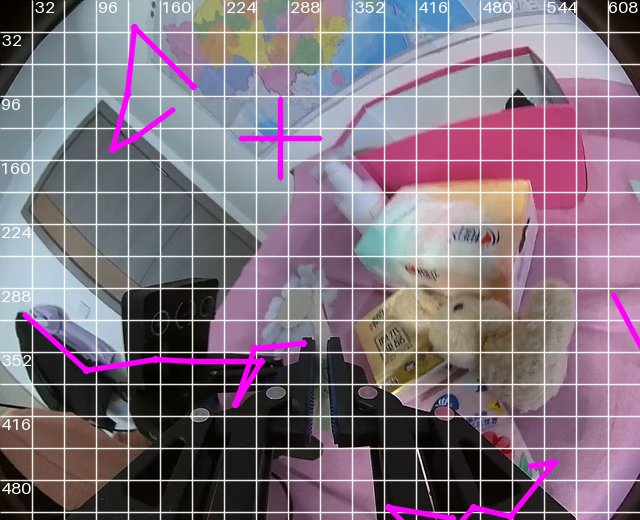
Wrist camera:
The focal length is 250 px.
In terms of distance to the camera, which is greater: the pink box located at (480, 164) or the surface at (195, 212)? The surface at (195, 212)
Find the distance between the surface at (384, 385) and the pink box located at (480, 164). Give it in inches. 7 in
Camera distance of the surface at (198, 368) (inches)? 7 in
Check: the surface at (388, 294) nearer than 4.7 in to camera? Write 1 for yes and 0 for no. 0
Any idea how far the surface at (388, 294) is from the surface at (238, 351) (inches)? 10 in
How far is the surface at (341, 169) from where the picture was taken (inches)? 8 in
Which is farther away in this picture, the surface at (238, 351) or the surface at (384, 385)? The surface at (238, 351)
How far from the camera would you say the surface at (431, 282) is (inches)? 6 in
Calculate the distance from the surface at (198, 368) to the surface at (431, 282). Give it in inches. 7 in
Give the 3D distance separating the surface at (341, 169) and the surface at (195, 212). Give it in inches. 54 in
